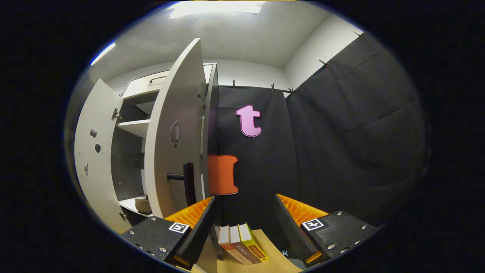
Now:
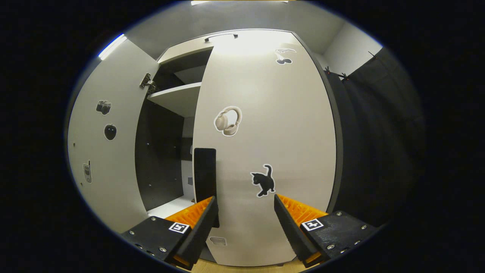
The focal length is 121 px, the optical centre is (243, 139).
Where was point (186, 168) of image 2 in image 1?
[142, 174]
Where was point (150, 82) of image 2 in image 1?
[118, 114]
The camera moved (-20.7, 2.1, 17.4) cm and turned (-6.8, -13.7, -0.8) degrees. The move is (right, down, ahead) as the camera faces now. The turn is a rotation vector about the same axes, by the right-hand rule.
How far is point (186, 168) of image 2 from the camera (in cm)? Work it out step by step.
Match in image 1: (142, 174)
Lens distortion: too large to triangulate
Depth by eye ≈ 54.4 cm
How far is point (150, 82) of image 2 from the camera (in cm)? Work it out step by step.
Match in image 1: (118, 114)
Lens distortion: too large to triangulate
Depth by eye ≈ 26.5 cm
